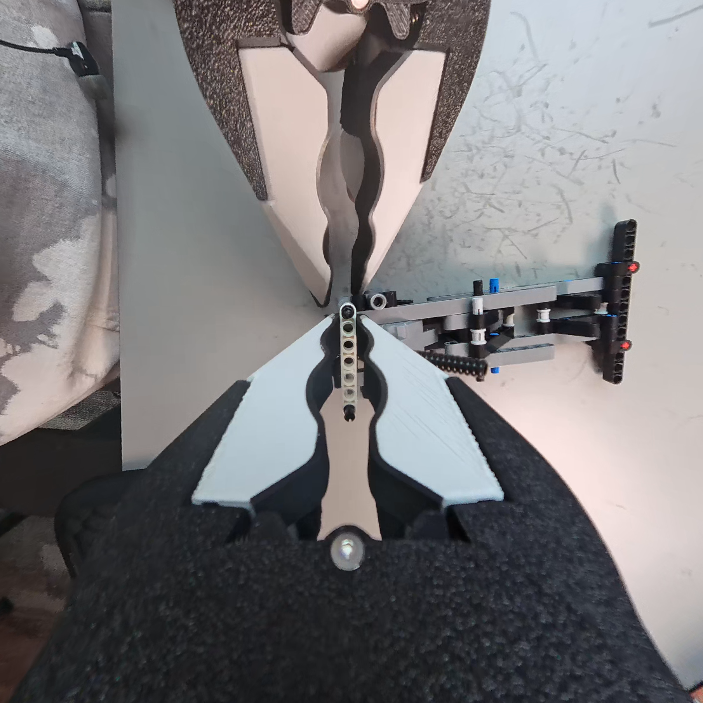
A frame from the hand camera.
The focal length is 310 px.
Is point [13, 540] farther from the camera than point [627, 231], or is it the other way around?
Point [13, 540].
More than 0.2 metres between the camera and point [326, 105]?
No.
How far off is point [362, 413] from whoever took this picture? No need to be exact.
About 0.23 metres.
